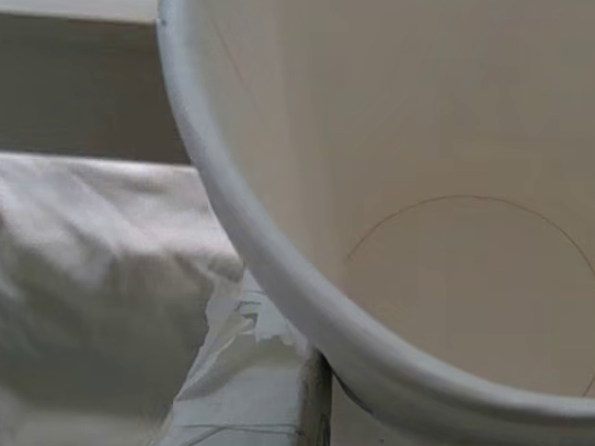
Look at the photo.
The range from the camera to the point at (68,243) is 0.774 m.
In camera coordinates, the white cloth at (46,317) has a depth of 0.795 m.
Straight-line distance, the point at (8,227) to the white cloth at (46,317): 0.099 m.
